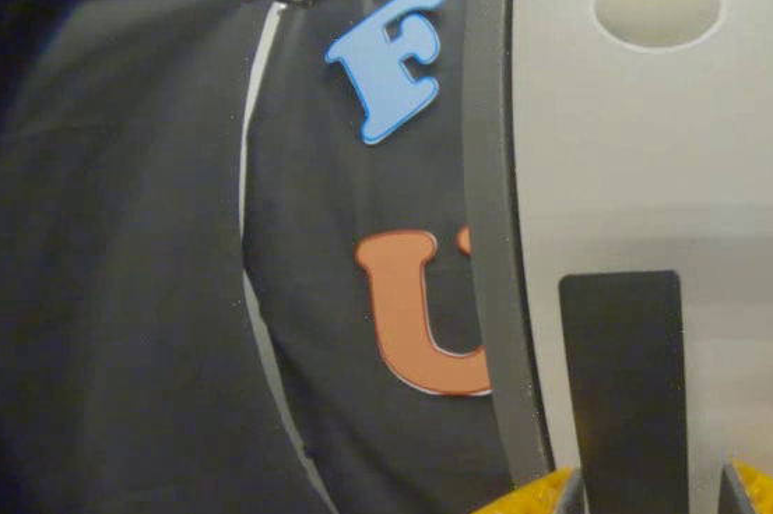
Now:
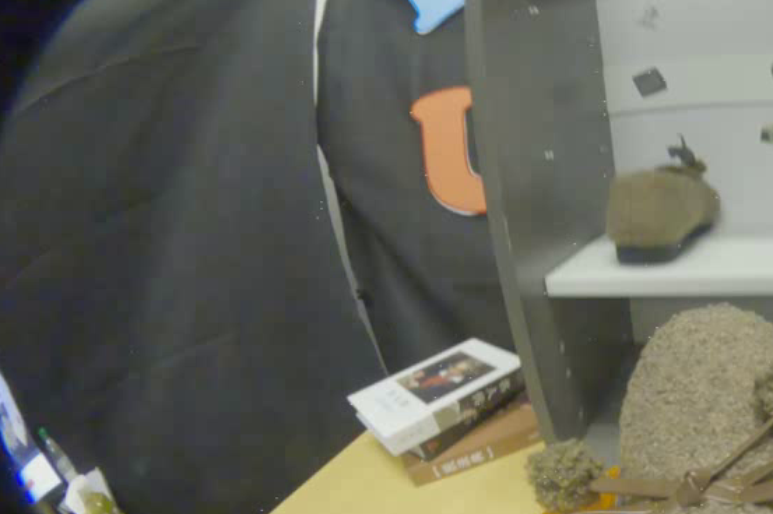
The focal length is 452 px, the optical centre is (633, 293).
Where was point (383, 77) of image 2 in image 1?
[322, 199]
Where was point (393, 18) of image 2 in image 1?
[336, 117]
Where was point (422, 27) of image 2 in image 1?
[371, 134]
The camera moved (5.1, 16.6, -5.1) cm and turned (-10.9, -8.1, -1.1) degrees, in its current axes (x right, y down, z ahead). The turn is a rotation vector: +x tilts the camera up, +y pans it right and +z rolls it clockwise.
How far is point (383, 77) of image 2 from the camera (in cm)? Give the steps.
Match in image 1: (322, 199)
Lens distortion: too large to triangulate
Estimated depth ≈ 76.5 cm
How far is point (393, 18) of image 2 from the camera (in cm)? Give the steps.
Match in image 1: (336, 117)
Lens distortion: too large to triangulate
Estimated depth ≈ 71.5 cm
